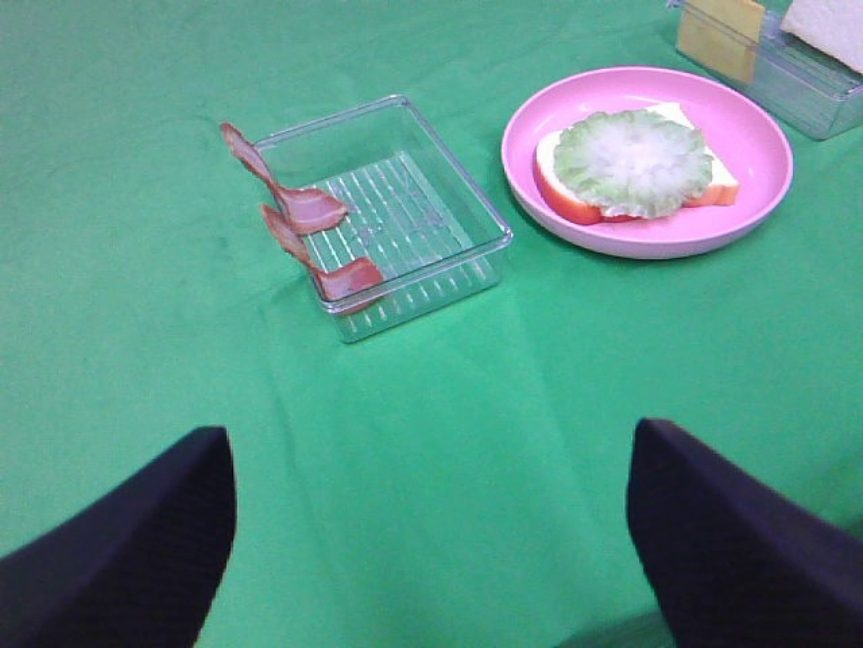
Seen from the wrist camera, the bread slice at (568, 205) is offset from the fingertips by 108 mm to the right.
